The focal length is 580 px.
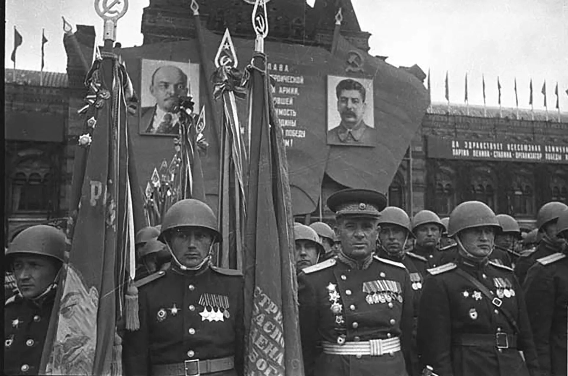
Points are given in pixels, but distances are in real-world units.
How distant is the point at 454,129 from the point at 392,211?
1.79 metres

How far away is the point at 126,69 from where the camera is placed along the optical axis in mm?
4340

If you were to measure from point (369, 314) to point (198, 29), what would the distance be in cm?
365

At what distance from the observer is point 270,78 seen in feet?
13.6

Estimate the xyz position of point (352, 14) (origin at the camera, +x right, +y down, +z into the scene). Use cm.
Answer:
(63, -161, 531)

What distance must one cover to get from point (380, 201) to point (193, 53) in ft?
10.5

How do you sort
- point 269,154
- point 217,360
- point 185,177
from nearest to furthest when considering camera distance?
1. point 217,360
2. point 269,154
3. point 185,177

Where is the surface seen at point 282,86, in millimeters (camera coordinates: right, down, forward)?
(-15, -945, 5379)

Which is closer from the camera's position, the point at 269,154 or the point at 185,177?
the point at 269,154

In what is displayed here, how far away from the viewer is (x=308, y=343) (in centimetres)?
349

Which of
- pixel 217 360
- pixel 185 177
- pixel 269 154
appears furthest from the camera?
pixel 185 177

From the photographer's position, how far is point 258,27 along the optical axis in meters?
3.88

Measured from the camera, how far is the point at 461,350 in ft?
11.2

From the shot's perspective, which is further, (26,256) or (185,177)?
(185,177)

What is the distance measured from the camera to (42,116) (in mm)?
4145

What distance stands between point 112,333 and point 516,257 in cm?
426

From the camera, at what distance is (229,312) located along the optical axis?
324cm

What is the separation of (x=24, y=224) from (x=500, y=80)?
434 cm

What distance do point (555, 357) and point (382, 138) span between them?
2565mm

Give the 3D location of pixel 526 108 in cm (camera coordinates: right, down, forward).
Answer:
(240, -78, 570)

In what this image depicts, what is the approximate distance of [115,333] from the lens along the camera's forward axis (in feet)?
10.2

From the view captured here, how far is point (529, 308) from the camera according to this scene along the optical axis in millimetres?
3771
